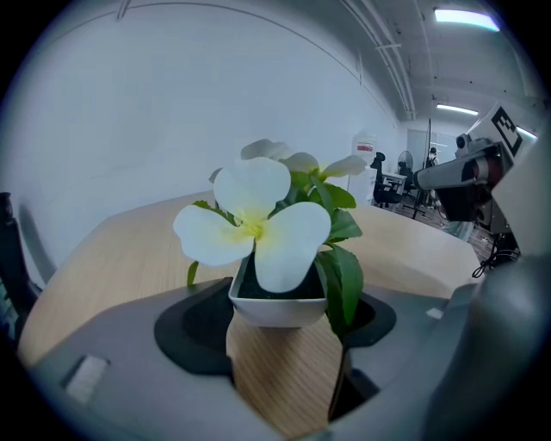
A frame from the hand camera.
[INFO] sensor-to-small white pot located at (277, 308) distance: 0.080 meters
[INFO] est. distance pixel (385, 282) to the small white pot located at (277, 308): 0.159 meters
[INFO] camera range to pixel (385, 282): 0.135 meters
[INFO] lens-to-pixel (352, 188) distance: 1.565 meters
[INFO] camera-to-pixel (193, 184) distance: 0.624 meters
